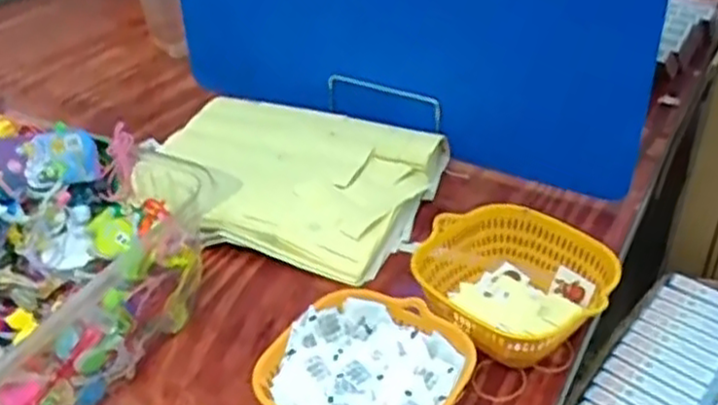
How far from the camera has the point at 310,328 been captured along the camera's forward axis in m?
0.565

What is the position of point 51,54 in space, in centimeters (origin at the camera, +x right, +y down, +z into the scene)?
(-49.0, -23.6, 117.7)

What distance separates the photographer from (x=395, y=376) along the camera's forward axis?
54.9 cm

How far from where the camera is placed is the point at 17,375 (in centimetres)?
53.6

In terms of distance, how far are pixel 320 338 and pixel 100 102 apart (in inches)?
24.07

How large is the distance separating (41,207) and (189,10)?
438mm

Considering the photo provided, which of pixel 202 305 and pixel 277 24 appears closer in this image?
pixel 202 305

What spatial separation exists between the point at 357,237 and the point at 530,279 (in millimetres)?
168

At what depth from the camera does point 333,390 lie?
0.542 meters

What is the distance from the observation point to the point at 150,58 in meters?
1.121

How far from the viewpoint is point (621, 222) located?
768 millimetres

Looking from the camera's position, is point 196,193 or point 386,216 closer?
point 196,193

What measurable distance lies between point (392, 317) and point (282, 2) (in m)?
0.432

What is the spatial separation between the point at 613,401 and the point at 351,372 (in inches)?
11.50

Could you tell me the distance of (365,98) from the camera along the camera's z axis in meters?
0.888

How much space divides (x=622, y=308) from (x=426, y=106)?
61.9 cm

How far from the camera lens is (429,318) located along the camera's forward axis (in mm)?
568

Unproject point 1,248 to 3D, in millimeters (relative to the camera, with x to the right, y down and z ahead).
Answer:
(-294, 38, 609)

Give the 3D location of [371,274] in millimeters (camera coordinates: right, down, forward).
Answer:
(12, 68, 704)

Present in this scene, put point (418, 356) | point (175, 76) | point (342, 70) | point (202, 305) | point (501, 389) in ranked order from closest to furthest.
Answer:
point (418, 356) → point (501, 389) → point (202, 305) → point (342, 70) → point (175, 76)

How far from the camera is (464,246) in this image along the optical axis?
69.2 centimetres

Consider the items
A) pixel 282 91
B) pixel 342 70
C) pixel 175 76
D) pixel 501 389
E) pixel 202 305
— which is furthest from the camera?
pixel 175 76

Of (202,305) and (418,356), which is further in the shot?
(202,305)
